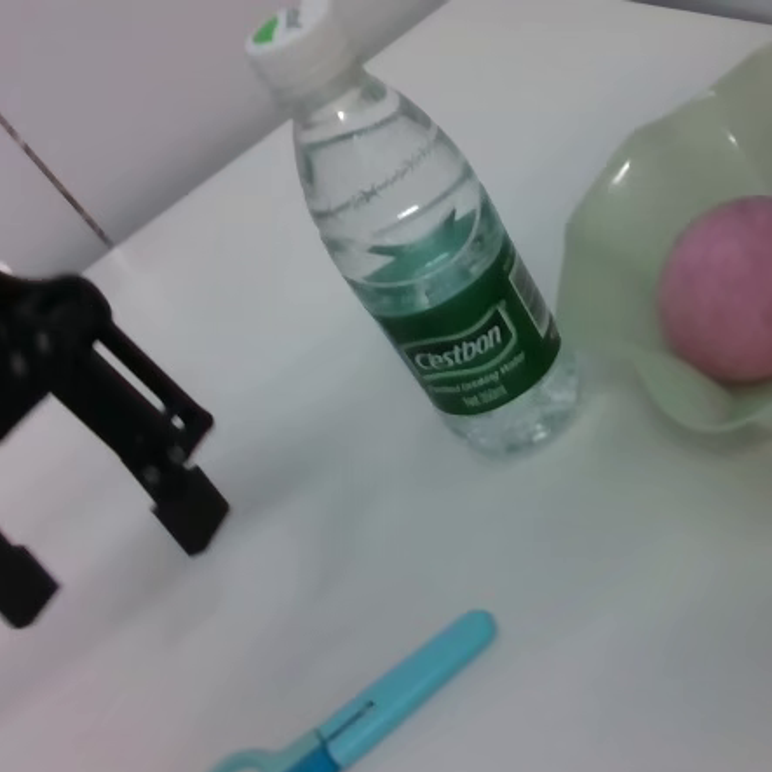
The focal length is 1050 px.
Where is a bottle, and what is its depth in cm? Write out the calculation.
Pixel: (420, 244)
Endpoints: (342, 271), (480, 183)
Apparent size = √((480 − 342)² + (271 − 183)²) = 164 px
Real size ≈ 5.7 cm
Distance = focal length × real size / apparent size = 1050 × 5.7 / 164 = 36.5 cm
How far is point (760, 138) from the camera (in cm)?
44.1
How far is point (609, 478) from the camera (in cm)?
39.1
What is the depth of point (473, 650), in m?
0.36
